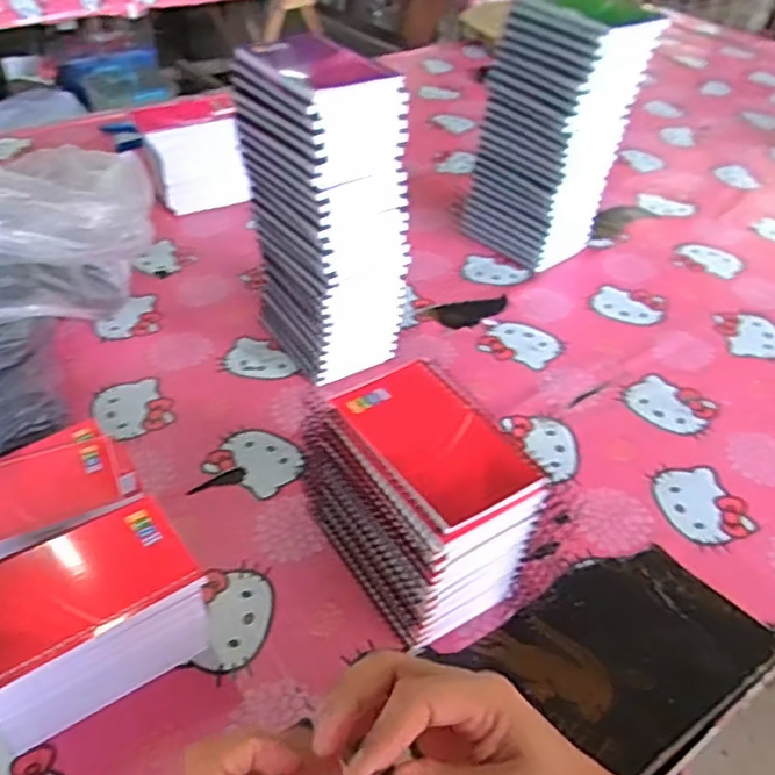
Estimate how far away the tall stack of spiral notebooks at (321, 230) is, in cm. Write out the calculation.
Opposite edges: (306, 35), (347, 378)
True span ≈ 32.2 cm
Span in the image = √((347 - 306)² + (378 - 35)²) = 345 px
Focal length ≈ 710 px
Distance = focal length · true span / span in the image = 710 · 32.2 / 345 = 66.3 cm
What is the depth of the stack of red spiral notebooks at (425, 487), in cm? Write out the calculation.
Opposite edges: (350, 389), (504, 600)
True span ≈ 18.3 cm
Span in the image = √((504 - 350)² + (600 - 389)²) = 261 px
Distance = focal length · true span / span in the image = 710 · 18.3 / 261 = 49.8 cm
